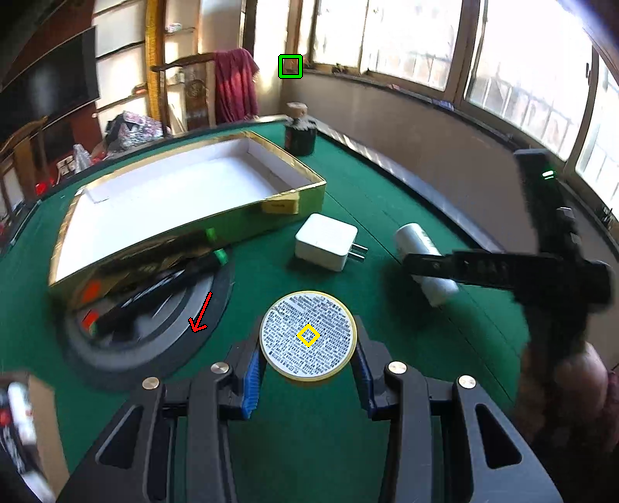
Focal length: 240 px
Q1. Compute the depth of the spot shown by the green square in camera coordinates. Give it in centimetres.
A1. 142.9 centimetres.

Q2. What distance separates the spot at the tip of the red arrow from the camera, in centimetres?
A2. 16.6 centimetres.

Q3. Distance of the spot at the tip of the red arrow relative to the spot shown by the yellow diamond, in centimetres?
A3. 11.9 centimetres.

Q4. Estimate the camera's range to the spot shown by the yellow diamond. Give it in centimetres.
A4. 9.2 centimetres.

